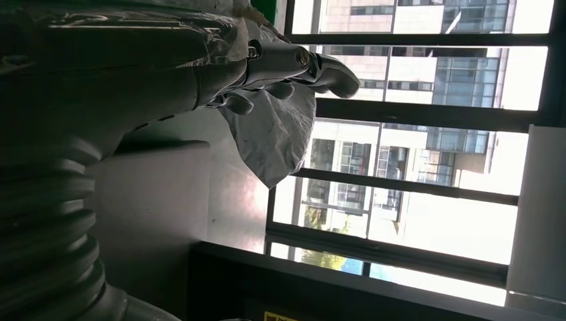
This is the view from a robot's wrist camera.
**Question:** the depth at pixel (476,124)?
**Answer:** 5.3 ft.

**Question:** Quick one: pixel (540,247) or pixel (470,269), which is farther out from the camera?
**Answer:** Pixel (470,269).

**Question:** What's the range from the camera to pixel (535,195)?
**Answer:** 4.8 ft.

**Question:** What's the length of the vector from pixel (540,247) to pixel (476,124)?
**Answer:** 2.3 ft.

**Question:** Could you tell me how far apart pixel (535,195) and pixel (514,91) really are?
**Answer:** 1.9 ft.

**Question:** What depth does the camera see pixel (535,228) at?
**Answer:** 4.8 ft.

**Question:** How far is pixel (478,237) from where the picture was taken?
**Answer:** 5.5 ft.

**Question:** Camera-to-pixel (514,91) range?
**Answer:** 5.2 ft.

